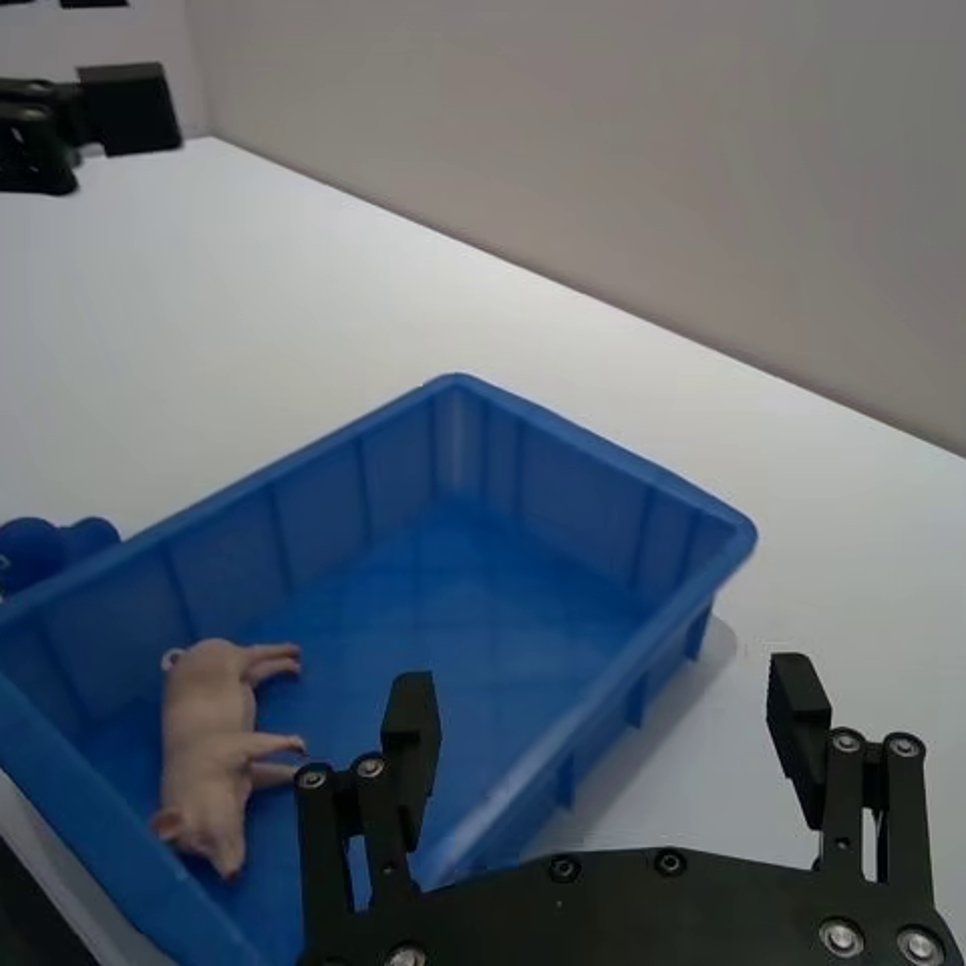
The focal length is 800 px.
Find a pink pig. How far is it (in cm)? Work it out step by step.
Location: (214, 749)
Edges: (221, 876), (238, 647)
Size in pixels = sqrt((238 - 221)**2 + (876 - 647)**2) = 230 px
Actual size ~ 8.3 cm
Depth = focal length * actual size / size in pixels = 800 * 8.3 / 230 = 28.9 cm
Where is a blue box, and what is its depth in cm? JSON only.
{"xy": [465, 538], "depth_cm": 40.7}
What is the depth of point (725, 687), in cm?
35.3
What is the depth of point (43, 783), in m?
0.223
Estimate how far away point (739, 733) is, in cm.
33.5
